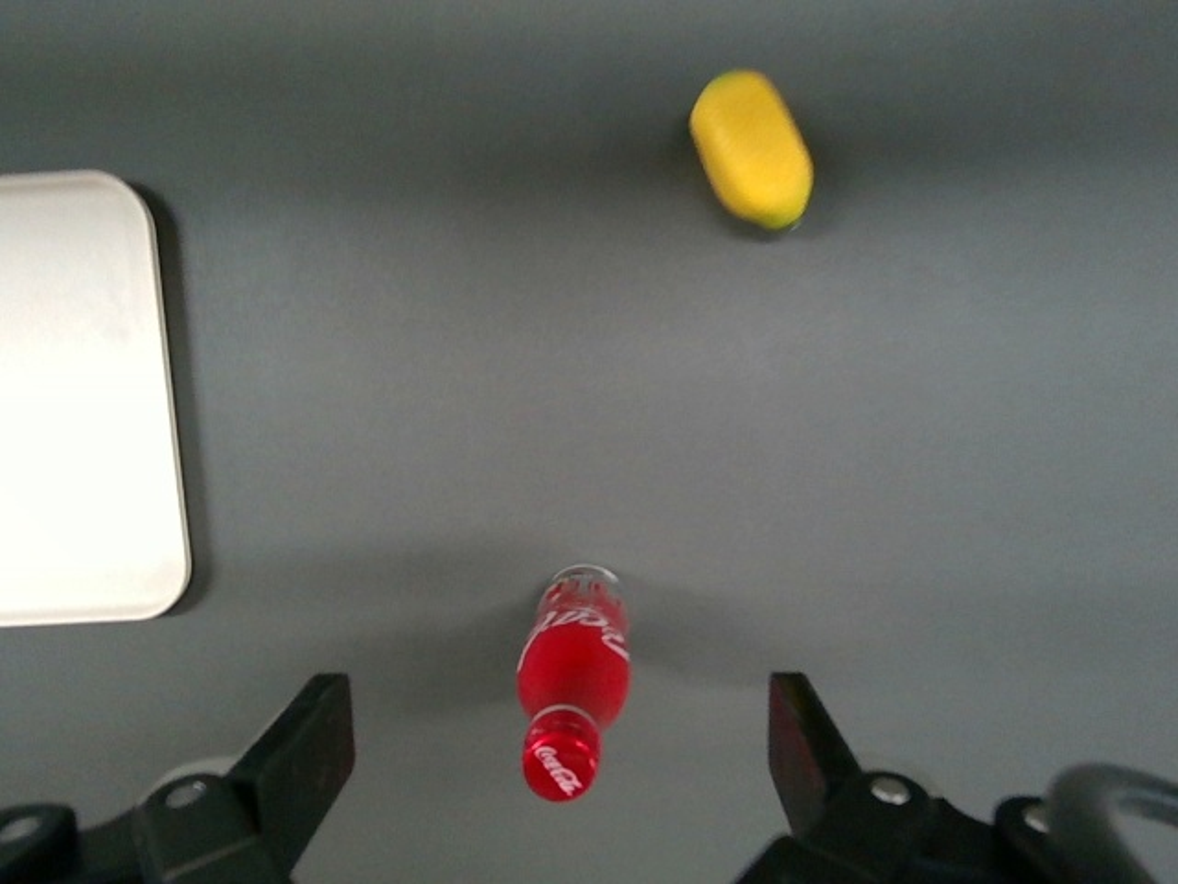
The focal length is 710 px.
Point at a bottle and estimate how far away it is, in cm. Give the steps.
Location: (575, 662)
Edge pixels: (518, 683), (628, 683)
Size in the image = 628 - 518 = 110 px
True size ~ 4.9 cm
Distance = focal length * true size / size in the image = 710 * 4.9 / 110 = 31.6 cm
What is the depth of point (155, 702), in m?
0.44
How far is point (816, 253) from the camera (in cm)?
41.3
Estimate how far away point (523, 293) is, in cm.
41.8
